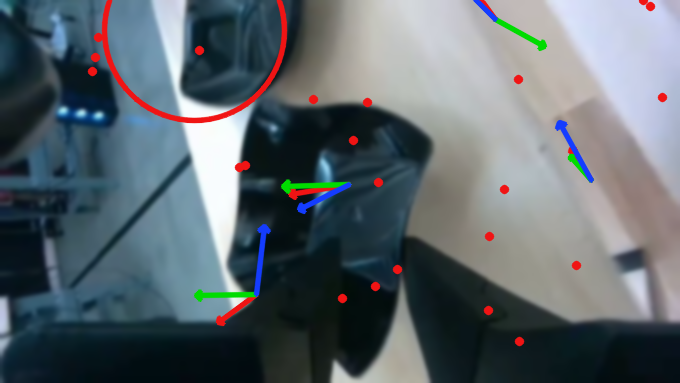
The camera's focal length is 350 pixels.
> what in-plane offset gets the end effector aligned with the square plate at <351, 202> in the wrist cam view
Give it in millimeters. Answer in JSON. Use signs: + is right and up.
{"right_mm": -7, "up_mm": 16}
